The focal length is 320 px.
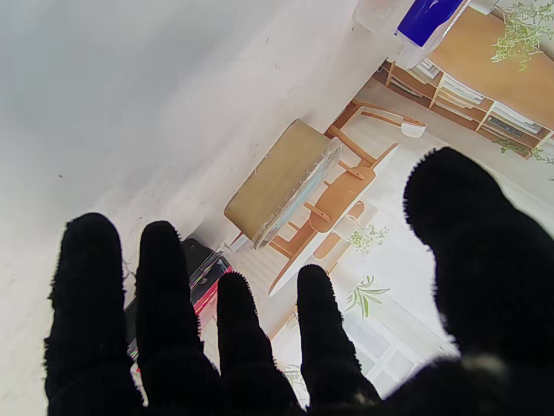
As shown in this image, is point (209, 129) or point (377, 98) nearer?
point (209, 129)

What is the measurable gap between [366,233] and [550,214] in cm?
36.4

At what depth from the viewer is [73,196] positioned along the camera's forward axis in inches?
5.76

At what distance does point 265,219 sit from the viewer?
364 millimetres

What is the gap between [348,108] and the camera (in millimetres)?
737

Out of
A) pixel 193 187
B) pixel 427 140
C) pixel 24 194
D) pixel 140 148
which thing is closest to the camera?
pixel 24 194

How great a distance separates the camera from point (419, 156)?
68.4cm

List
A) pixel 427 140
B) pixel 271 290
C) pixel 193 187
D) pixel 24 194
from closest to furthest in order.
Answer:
pixel 24 194
pixel 193 187
pixel 271 290
pixel 427 140

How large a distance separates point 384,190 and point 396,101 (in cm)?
24.2

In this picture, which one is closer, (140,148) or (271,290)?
(140,148)

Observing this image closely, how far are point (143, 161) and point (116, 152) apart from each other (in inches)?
0.88

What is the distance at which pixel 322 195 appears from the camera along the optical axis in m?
0.662

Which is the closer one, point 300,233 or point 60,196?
point 60,196

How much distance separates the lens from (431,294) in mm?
580

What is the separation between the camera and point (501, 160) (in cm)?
66.3

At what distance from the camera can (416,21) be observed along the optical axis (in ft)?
0.858

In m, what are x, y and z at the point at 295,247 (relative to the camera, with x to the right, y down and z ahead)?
(0.037, 0.079, 0.630)

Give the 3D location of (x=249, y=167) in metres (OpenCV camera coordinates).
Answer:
(-0.030, -0.044, 0.350)

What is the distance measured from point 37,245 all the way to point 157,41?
108mm

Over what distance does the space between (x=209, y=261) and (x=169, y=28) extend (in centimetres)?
22.5

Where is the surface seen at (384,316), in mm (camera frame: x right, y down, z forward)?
(195, 197, 571)

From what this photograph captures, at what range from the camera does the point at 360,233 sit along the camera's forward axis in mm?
628

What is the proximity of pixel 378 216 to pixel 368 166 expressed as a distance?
117 millimetres
